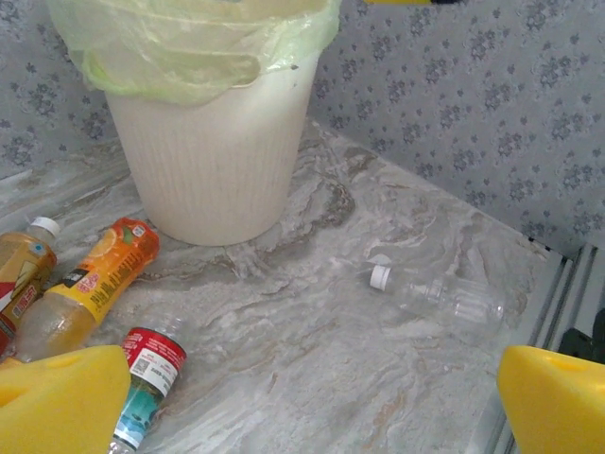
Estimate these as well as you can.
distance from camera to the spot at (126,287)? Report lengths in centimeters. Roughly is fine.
43 cm
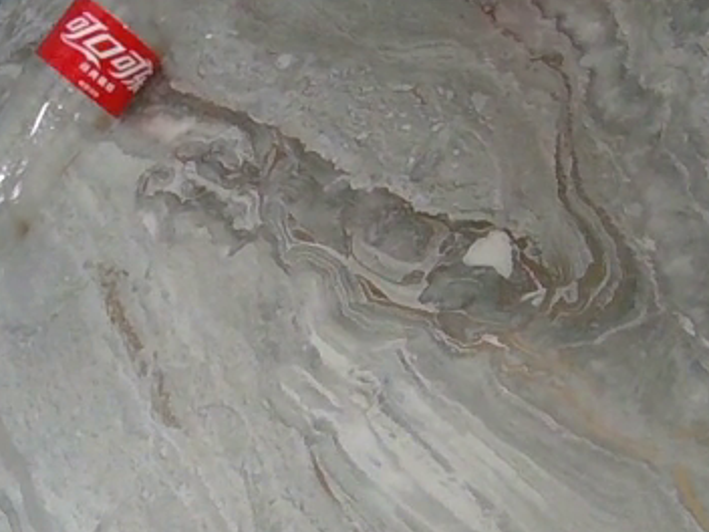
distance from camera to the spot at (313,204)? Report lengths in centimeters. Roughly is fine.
38 cm
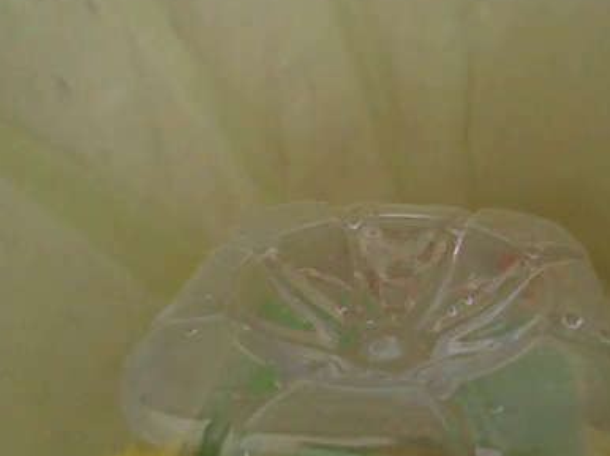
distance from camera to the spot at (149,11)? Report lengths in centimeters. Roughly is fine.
15 cm
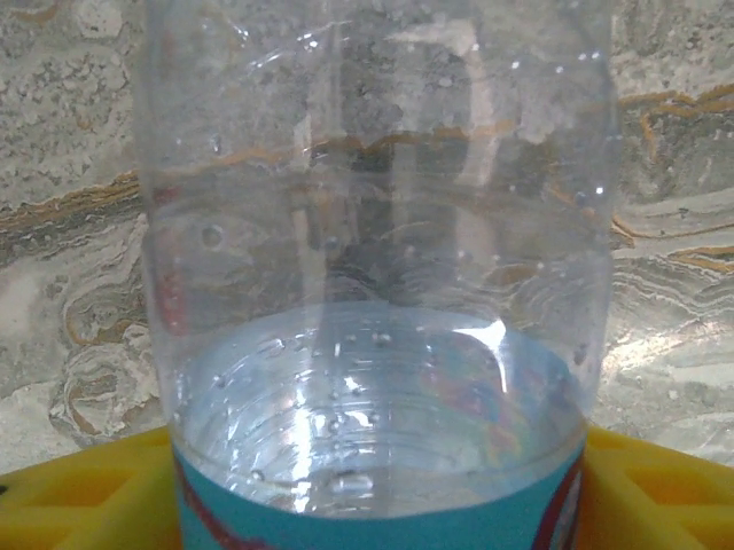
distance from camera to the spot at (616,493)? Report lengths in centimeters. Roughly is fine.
6 cm
